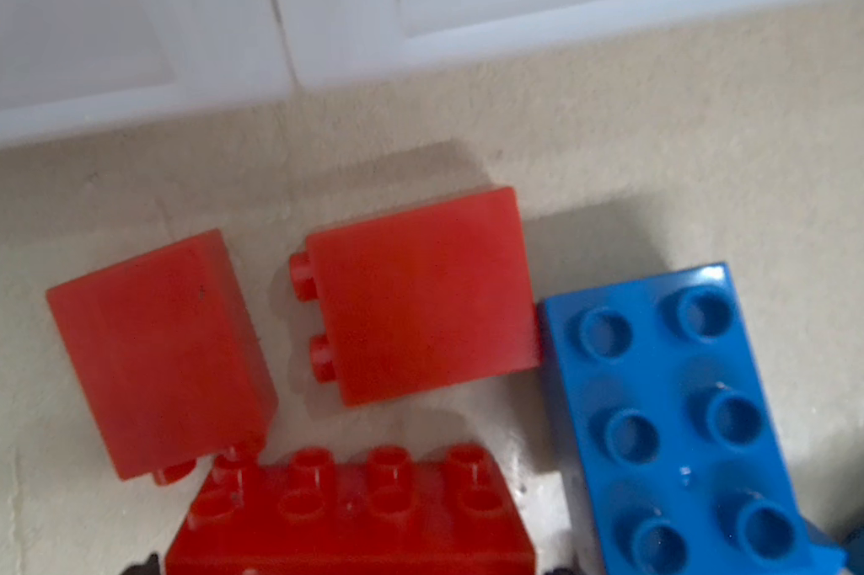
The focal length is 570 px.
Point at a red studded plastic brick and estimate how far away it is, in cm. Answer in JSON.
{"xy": [377, 557], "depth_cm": 9.5}
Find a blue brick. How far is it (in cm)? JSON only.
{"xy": [680, 497], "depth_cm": 9.4}
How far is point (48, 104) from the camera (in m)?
0.082
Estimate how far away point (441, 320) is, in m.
0.105
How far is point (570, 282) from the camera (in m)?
0.118
